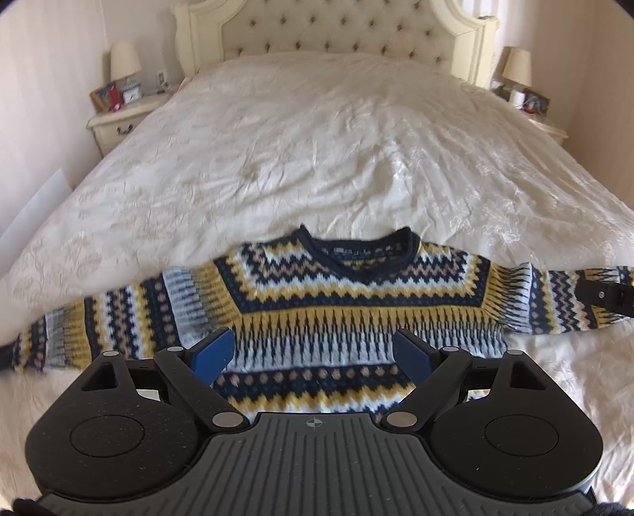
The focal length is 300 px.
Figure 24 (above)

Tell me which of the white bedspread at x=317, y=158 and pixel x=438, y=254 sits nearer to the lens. pixel x=438, y=254
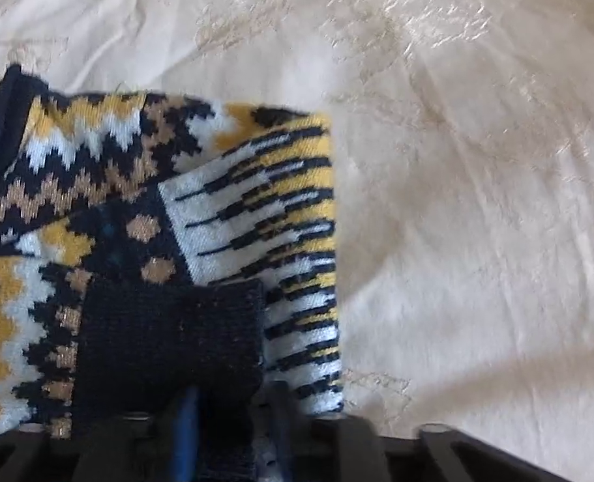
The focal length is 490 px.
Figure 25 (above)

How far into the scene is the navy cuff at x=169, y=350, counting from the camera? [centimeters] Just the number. 14.9
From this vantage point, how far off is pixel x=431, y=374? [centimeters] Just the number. 15.2
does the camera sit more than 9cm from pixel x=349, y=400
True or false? True
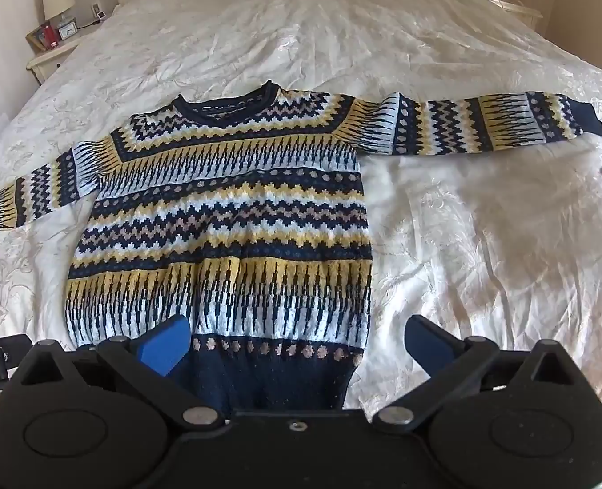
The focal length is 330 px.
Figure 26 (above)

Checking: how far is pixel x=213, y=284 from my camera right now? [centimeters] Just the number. 32.3
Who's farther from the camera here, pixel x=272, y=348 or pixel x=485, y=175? pixel x=485, y=175
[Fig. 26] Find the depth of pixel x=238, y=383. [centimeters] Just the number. 29.9
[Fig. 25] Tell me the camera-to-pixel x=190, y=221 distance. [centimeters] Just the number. 17.2
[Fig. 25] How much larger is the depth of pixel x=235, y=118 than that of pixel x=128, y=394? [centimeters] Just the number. 5.1
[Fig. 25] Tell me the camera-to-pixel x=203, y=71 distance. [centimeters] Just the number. 21.3
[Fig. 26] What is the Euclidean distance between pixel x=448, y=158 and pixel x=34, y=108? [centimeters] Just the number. 97.2
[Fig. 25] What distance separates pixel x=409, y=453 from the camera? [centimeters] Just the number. 8.7
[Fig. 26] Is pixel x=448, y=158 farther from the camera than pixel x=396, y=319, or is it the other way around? pixel x=448, y=158
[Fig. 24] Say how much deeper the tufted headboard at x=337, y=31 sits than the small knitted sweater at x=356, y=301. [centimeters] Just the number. 79.2
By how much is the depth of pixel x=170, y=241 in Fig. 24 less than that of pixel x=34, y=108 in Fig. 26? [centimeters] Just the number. 16.7
